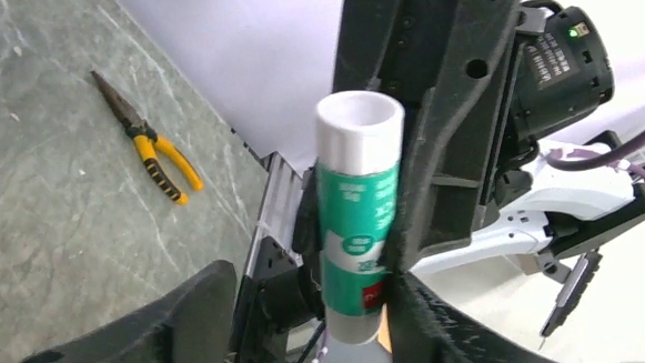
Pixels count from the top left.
Check whether the width of the glue stick at pixel 358,234 is under 4 cm.
[a] Yes
[b] No
a

The glue stick at pixel 358,234 is how far from the camera?
[a] 50 cm
[b] 19 cm
[c] 31 cm
[d] 12 cm
d

